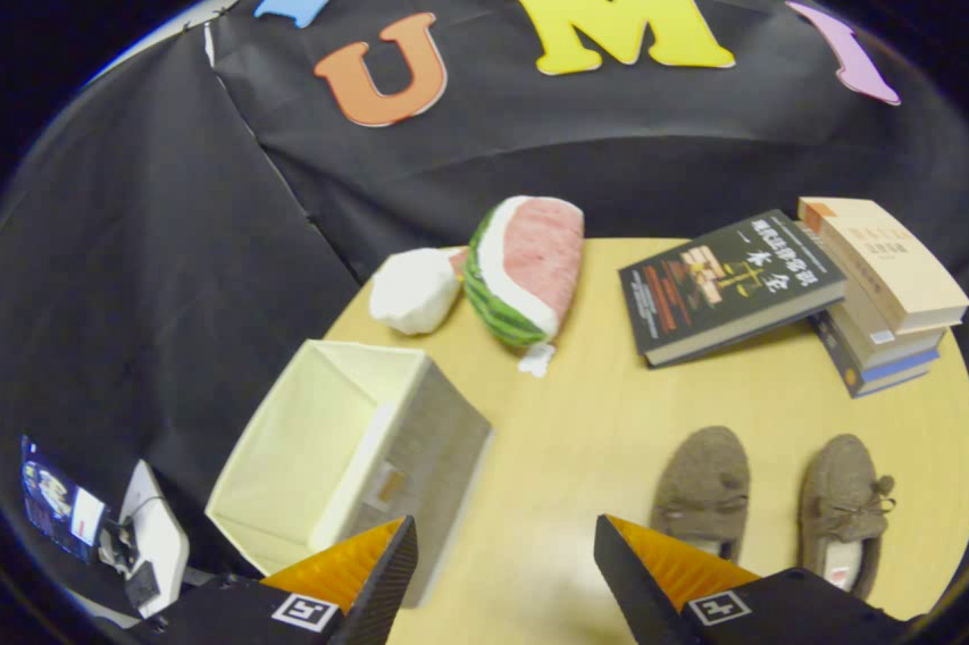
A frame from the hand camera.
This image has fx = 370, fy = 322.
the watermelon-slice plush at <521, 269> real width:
0.15 meters.
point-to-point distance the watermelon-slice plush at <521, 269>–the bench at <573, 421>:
0.22 meters.
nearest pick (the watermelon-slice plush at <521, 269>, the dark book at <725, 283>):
The dark book.
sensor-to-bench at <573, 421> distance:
0.40 meters.
